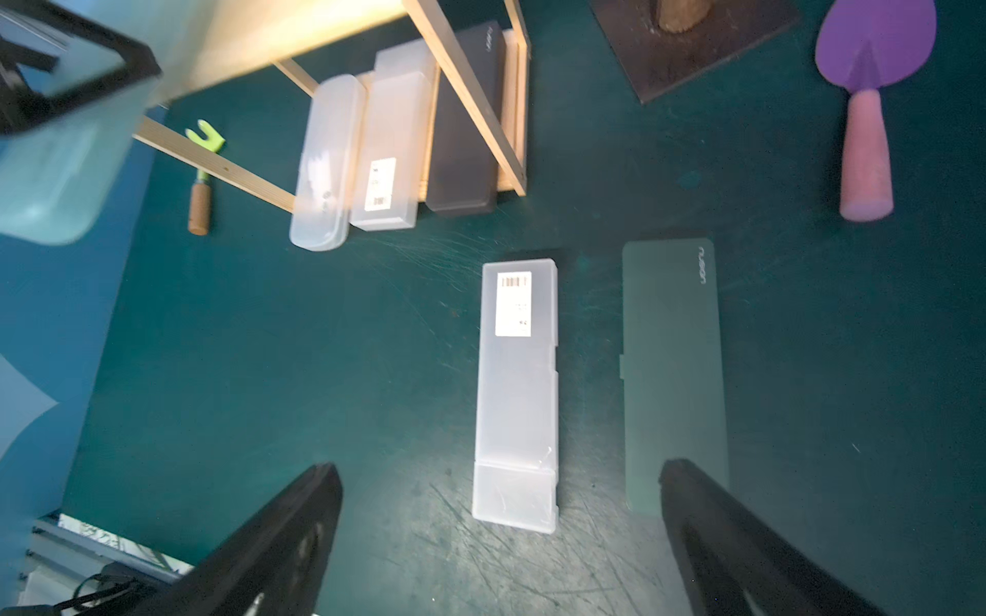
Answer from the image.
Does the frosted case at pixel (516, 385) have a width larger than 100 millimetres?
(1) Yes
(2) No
2
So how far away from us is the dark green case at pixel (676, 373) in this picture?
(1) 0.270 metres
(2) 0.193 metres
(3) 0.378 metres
1
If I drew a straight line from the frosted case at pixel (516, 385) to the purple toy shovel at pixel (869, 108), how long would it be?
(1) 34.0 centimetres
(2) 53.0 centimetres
1
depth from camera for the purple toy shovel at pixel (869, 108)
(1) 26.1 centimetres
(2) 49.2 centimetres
1
